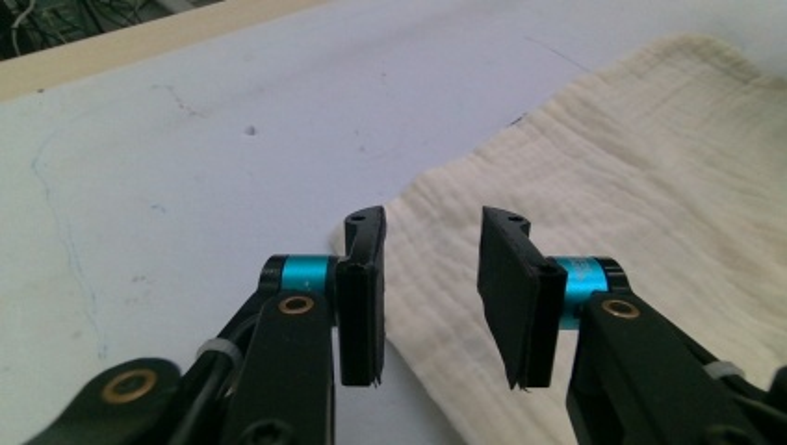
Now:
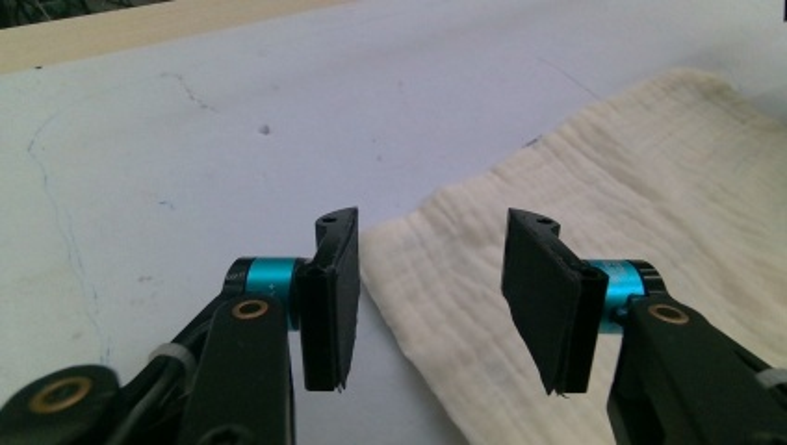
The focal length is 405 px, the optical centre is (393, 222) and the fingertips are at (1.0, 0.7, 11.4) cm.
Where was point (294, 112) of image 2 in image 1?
[278, 111]
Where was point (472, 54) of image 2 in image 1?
[455, 40]
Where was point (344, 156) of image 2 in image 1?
[328, 150]
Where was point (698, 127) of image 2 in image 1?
[695, 91]
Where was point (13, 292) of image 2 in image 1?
[20, 297]
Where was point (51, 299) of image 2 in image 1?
[53, 302]
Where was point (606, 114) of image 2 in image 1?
[593, 86]
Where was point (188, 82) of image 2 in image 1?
[178, 92]
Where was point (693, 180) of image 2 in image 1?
[688, 146]
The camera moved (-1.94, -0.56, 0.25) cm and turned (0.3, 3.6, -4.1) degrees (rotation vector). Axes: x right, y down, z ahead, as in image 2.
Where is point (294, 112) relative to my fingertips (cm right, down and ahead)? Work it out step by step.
Match in image 1: (278, 111)
Lens distortion: small
Corrected for the turn = (278, 111) rotated by (-0.3, -3.6, 4.1) degrees = (259, 102)
Parallax in x = 259 - 294 = -35 px
Pixels from centre = 259 - 393 = -134 px
Depth = (focal length * move right - pixels from centre * move ahead) / parallax = (405 * (-1.94) - (-134) * 0.25) / (-35) = (-785.7 - (-33.5)) / (-35) = -752.2 / (-35) = 21.5 cm
Right of the camera = (x - centre x) * depth / focal length = (294 - 393) * 21.5 / 405 = -5.3 cm
Down from the camera = (y - centre y) * depth / focal length = (112 - 222) * 21.5 / 405 = -5.8 cm
From the fingertips = (right, down, depth) - fingertips = (-5.3, -5.8, 21.5) - (1.0, 0.7, 11.4) = (-6.3, -6.5, 10.1) cm
Between the fingers? no
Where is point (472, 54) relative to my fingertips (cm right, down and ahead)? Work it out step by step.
Match in image 1: (455, 40)
Lens distortion: small
Corrected for the turn = (455, 40) rotated by (-0.3, -3.6, 4.1) degrees = (442, 48)
Parallax in x = 442 - 472 = -30 px
Pixels from centre = 442 - 393 = 49 px
Depth = (focal length * move right - pixels from centre * move ahead) / parallax = (405 * (-1.94) - 49 * 0.25) / (-30) = (-785.7 - 12.25) / (-30) = -797.95 / (-30) = 26.6 cm
Right of the camera = (x - centre x) * depth / focal length = (472 - 393) * 26.6 / 405 = 5.2 cm
Down from the camera = (y - centre y) * depth / focal length = (54 - 222) * 26.6 / 405 = -11.0 cm
From the fingertips = (right, down, depth) - fingertips = (5.2, -11.0, 26.6) - (1.0, 0.7, 11.4) = (4.2, -11.7, 15.2) cm
Between the fingers? no
